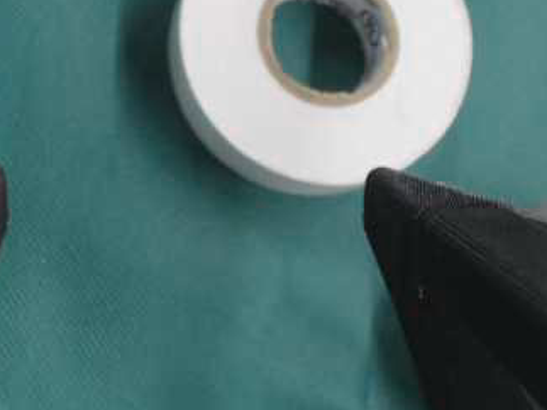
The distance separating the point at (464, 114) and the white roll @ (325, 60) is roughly 0.040 m.
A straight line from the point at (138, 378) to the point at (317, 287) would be 0.051 m long.
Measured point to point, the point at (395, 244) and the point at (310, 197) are 0.127 m apart.
